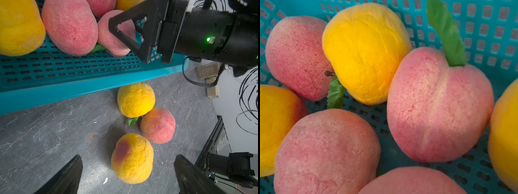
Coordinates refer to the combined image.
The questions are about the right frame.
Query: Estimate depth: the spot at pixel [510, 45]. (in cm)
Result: 13.5 centimeters
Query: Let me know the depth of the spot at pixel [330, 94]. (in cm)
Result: 17.0 centimeters
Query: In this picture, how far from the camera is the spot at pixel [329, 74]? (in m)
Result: 0.174 meters
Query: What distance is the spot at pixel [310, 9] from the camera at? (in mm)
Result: 215 millimeters
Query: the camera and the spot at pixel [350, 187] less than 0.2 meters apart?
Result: yes
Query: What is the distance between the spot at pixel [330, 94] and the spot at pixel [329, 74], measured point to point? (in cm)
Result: 1.6 centimeters
